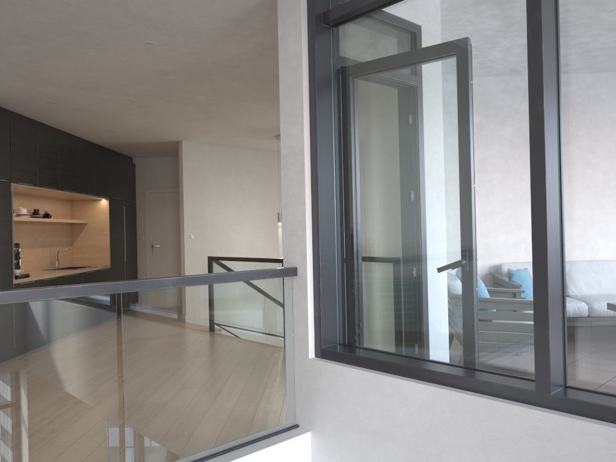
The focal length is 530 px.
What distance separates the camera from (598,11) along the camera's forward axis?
6.55 ft

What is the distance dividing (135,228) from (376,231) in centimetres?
755

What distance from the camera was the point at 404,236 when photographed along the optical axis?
2.66 metres

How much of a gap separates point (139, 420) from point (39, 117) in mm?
5020

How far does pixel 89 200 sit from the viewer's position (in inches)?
329

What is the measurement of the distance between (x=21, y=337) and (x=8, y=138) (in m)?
4.46

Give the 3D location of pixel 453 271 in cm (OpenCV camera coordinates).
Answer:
(67, 18, 246)

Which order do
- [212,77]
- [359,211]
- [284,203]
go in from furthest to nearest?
[212,77]
[284,203]
[359,211]

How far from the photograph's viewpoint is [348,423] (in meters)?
2.72

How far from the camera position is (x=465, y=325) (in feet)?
7.93

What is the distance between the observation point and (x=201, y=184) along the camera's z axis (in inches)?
321

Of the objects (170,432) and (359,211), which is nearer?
(170,432)

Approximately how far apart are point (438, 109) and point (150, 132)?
556 centimetres

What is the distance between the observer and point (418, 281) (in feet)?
8.54

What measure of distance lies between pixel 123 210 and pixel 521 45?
25.7ft

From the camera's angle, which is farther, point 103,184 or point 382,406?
point 103,184

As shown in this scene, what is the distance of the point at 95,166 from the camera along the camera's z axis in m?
7.90

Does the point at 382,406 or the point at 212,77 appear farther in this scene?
the point at 212,77

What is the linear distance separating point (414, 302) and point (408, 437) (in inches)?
24.6

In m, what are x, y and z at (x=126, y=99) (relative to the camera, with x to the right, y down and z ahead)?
(-1.87, -1.35, 5.48)

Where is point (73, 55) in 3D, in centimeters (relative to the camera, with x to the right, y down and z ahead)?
(-181, -136, 411)

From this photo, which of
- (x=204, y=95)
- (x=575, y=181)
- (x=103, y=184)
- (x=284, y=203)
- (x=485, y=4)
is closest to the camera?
(x=575, y=181)

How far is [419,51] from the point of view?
101 inches
